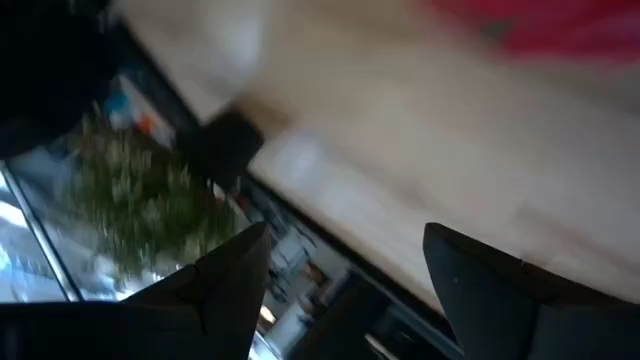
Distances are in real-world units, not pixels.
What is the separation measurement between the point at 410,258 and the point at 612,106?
26.7cm

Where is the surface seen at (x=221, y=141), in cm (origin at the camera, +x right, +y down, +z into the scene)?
(-11.2, -4.6, 36.1)

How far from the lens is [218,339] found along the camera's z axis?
65 mm

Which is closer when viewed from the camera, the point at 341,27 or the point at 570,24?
the point at 570,24

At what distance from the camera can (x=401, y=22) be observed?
0.13m

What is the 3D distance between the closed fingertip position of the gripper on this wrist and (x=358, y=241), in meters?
0.36

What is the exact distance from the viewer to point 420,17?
4.75 inches

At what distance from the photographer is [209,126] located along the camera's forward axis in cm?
37.5

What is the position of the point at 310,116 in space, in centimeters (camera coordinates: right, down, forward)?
(-1.0, -5.4, 26.4)

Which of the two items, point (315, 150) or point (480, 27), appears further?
point (315, 150)

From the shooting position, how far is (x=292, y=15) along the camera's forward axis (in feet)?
0.59

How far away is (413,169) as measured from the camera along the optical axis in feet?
0.68

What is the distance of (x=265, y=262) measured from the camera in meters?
0.10

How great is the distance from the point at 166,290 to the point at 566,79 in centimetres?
12.4

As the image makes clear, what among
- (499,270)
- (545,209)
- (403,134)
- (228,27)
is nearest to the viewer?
(499,270)

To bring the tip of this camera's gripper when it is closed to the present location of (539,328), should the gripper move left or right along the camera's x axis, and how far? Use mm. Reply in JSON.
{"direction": "right", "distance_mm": 30}

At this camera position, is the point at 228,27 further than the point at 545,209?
Yes

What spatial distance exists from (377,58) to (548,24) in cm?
7.5

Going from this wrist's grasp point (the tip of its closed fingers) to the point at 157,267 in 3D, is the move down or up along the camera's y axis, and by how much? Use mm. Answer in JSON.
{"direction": "down", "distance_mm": 66}

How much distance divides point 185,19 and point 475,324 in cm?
35.0

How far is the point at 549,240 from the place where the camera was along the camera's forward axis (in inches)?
6.36

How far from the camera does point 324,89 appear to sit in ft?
0.70

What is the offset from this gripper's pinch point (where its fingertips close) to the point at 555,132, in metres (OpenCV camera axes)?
(0.074, -0.037, 0.006)

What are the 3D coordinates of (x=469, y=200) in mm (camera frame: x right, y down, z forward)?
(85, 10, 187)

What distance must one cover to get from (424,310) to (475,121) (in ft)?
1.22

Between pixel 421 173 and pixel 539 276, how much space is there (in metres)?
0.14

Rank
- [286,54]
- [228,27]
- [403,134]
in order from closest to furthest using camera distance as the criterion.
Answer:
[403,134], [286,54], [228,27]
